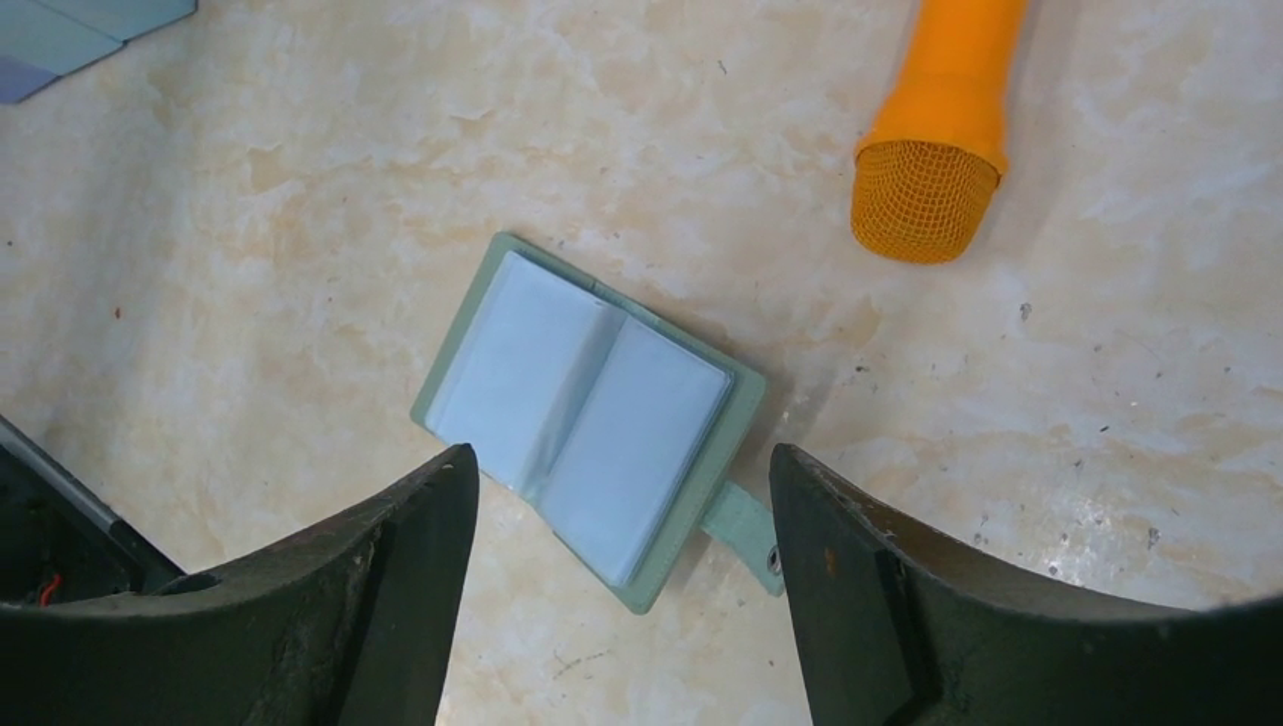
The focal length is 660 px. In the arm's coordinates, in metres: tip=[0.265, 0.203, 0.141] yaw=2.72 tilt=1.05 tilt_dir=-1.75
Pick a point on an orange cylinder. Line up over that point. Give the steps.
Orange cylinder: pixel (928, 152)
Spot straight below the gripper: (738, 458)
Gap right in the image ~ 0.071 m
Gap up in the image ~ 0.096 m
Image right, in the arm's axes = (cos(yaw), sin(yaw)) = (cos(2.72), sin(2.72)) = (-0.912, 0.409)
Image up, in the arm's axes = (-sin(yaw), cos(yaw)) = (-0.409, -0.912)
Move = gap right * image right + gap up * image up = 0.071 * (-0.912, 0.409) + 0.096 * (-0.409, -0.912) = (-0.104, -0.059) m
New position = tip + move = (0.265, 0.203) + (-0.104, -0.059) = (0.161, 0.144) m
Length of the move = sqrt((-0.104)**2 + (-0.059)**2) = 0.120 m
Already lined up (within 0.02 m)? 0.120 >= 0.02, so no
